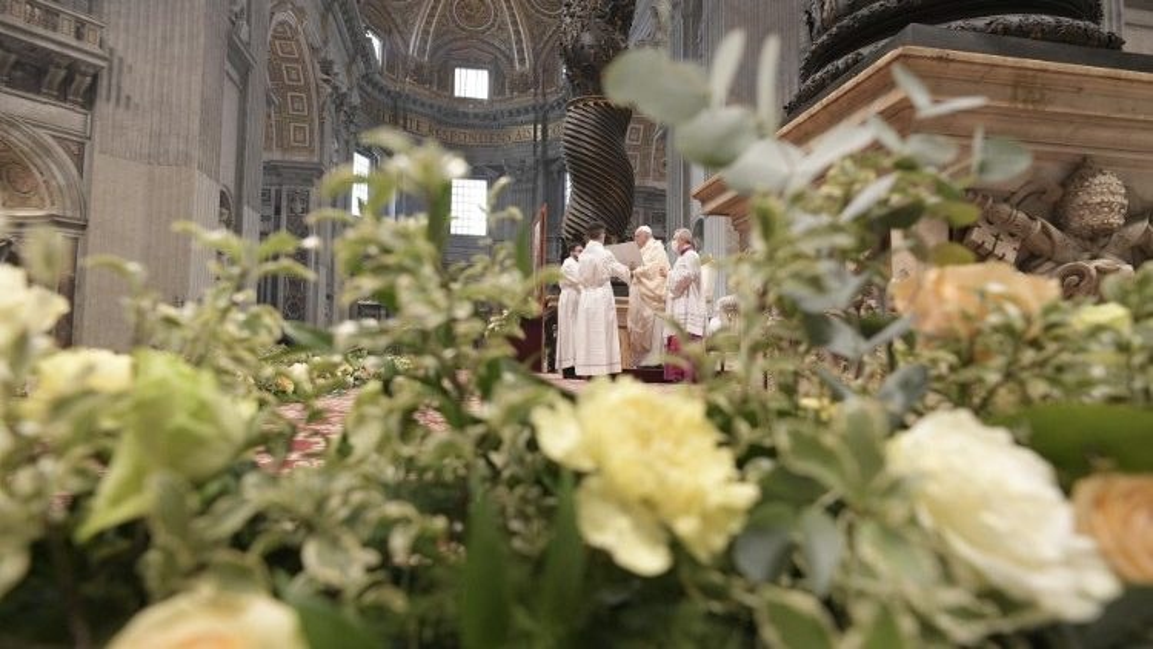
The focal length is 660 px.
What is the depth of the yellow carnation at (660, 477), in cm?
24.3
